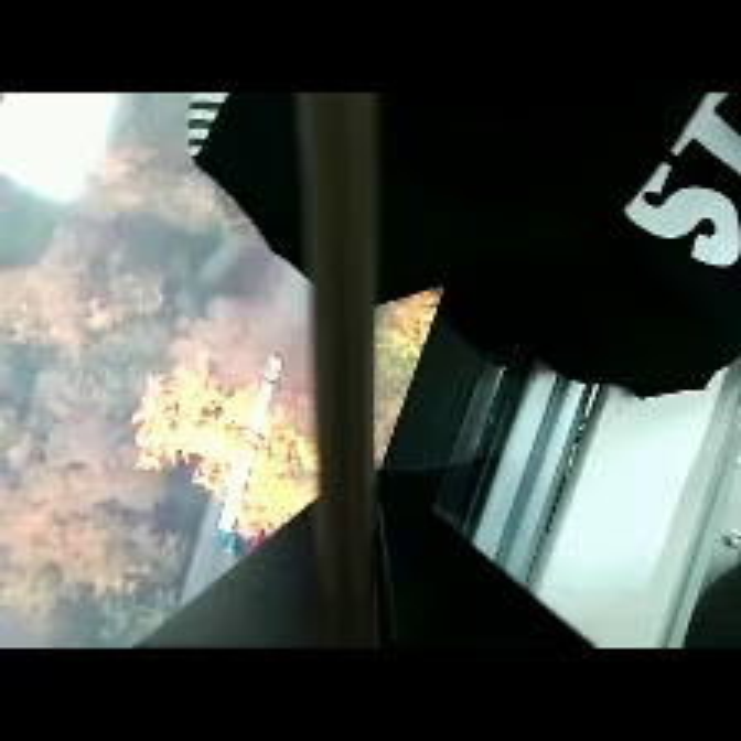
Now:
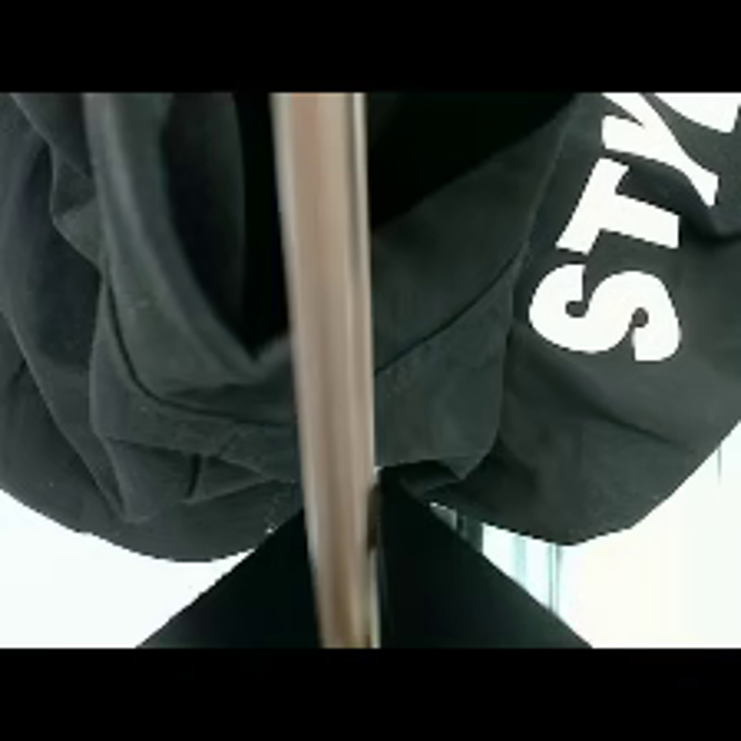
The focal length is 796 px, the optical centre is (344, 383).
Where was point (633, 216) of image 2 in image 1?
[725, 142]
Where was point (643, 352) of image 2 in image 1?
[700, 253]
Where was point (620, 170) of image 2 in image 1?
[720, 96]
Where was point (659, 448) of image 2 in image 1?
[690, 332]
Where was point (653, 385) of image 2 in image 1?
[700, 279]
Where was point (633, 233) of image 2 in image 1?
[719, 154]
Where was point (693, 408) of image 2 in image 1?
[729, 310]
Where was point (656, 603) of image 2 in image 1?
[658, 493]
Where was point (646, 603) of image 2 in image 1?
[649, 490]
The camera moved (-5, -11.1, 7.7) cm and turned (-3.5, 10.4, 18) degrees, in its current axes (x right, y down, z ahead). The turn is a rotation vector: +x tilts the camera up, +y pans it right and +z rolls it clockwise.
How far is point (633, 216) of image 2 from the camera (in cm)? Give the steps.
In image 1: (725, 142)
Lens distortion: small
Without the rotation = (725, 142) rotated by (3.5, -10.4, -18) degrees = (474, 23)
Parallax in y = 23 − 216 = -193 px
Pixels from centre = 23 − 383 = -360 px
Depth = (focal length × move down − pixels from centre × move ahead) / parallax = (796 × (-11.1) − (-360) × 7.7) / (-193) = (-8835.6 − (-2772)) / (-193) = -6063.6 / (-193) = 31.4 cm
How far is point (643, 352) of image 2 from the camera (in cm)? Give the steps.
In image 1: (700, 253)
Lens distortion: small
Without the rotation = (700, 253) rotated by (3.5, -10.4, -18) degrees = (483, 134)
Parallax in y = 134 − 352 = -218 px
Pixels from centre = 134 − 383 = -249 px
Depth = (focal length × move down − pixels from centre × move ahead) / parallax = (796 × (-11.1) − (-249) × 7.7) / (-218) = (-8835.6 − (-1917.3)) / (-218) = -6918.3 / (-218) = 31.7 cm
